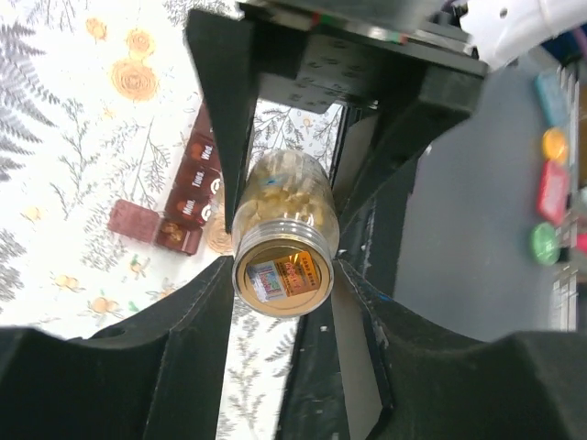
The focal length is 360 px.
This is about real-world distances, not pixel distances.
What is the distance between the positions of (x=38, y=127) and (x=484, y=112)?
0.648 metres

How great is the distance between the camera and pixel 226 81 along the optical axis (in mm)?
130

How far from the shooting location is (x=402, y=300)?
0.473 metres

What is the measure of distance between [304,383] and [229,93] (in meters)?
0.341

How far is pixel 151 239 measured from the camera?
31.5 cm

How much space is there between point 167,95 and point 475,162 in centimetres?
48.9

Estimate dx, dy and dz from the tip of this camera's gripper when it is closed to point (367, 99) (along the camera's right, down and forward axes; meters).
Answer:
(0.042, -0.080, 0.029)

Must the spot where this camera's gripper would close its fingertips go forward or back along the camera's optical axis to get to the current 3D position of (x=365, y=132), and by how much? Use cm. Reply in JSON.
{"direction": "forward", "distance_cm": 2.3}

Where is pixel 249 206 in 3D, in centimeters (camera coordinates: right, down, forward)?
(-1.7, -0.7, 16.2)

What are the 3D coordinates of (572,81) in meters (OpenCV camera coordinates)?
(0.639, -0.317, 0.793)

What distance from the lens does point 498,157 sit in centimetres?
62.2

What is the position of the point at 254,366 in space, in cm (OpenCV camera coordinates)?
(-3.2, 14.6, 36.6)

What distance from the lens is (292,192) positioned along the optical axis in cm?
15.9

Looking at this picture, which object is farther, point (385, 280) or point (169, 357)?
point (385, 280)

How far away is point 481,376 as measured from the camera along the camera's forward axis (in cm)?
4.1

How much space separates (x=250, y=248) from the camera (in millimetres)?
135

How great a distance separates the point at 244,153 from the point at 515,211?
0.626 meters

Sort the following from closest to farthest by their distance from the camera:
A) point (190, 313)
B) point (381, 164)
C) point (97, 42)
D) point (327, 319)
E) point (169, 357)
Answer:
1. point (169, 357)
2. point (190, 313)
3. point (381, 164)
4. point (97, 42)
5. point (327, 319)

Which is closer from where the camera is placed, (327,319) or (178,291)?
(178,291)

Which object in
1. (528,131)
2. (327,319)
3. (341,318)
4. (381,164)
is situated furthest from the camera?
(528,131)

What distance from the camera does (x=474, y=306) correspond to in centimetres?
54.2

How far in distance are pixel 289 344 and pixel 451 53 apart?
13.11 inches

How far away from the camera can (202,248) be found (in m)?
0.356

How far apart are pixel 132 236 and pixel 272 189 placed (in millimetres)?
191

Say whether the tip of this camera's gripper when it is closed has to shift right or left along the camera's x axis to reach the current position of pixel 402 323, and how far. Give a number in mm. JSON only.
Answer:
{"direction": "right", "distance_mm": 27}

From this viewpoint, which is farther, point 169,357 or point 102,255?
point 102,255

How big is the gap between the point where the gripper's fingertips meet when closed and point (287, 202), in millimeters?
27
